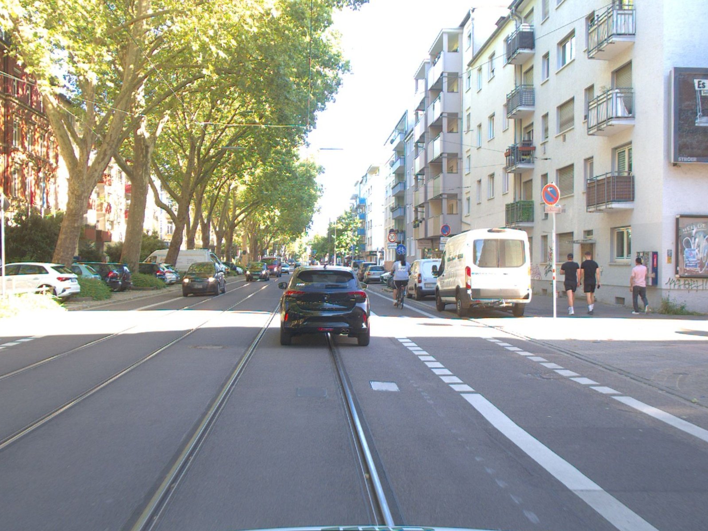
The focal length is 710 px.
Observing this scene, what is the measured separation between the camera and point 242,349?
12650mm

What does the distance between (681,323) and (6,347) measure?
1633cm

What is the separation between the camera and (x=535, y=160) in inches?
1383

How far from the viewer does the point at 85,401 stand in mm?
7665

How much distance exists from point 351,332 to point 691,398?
5771 millimetres

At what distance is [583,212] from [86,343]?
21.5 metres

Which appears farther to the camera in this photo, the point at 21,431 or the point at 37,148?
the point at 37,148

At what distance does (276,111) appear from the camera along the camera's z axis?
114 ft

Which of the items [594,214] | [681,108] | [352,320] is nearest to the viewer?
[352,320]

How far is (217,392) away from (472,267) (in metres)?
13.7

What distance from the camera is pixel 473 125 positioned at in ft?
155

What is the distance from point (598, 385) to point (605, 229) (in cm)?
1854

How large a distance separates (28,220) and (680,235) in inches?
1527

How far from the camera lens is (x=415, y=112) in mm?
64237

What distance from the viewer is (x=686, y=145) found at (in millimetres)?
22099

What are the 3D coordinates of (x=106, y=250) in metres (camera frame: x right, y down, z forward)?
(-25.94, -1.52, 74.33)

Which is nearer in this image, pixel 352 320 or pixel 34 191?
pixel 352 320

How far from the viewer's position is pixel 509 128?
38.8 metres

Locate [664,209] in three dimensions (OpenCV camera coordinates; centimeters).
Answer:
(972, -169, 2257)

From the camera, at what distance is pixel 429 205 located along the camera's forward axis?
186ft

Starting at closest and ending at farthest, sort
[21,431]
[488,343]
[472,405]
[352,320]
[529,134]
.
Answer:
[21,431]
[472,405]
[352,320]
[488,343]
[529,134]

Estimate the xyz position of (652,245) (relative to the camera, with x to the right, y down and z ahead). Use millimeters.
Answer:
(9612, -602, 23192)

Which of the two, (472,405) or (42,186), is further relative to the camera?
(42,186)
